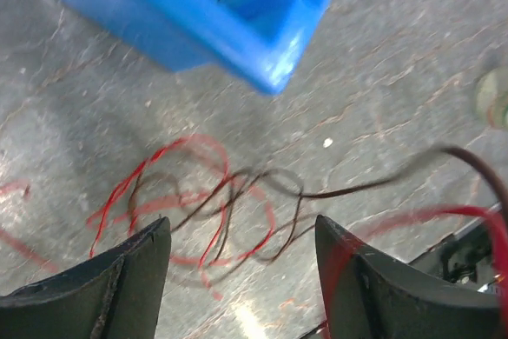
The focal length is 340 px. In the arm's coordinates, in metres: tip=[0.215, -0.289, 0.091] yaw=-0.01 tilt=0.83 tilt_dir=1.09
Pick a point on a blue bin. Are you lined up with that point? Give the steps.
Blue bin: pixel (254, 43)
Spot straight below the gripper: (187, 198)
Gap right in the picture ≈ -0.013 m, after correcting for the viewing angle (in raw pixels, the point is right of the landing spot)
Gap up in the picture ≈ 0.067 m
Picture right, in the arm's axes = (cos(yaw), sin(yaw)) = (cos(-0.01), sin(-0.01)) = (1.000, -0.010)
Picture up, in the arm's axes = (-sin(yaw), cos(yaw)) = (0.010, 1.000)
Move = gap right * picture right + gap up * picture up = -0.013 * (1.000, -0.010) + 0.067 * (0.010, 1.000) = (-0.012, 0.067) m
Goal = tip + move = (0.215, -0.289) + (-0.012, 0.067) = (0.203, -0.222) m
Length of the move = sqrt((-0.012)^2 + 0.067^2) = 0.068 m
Lined up (within 0.02 m)? 0.068 >= 0.02, so no
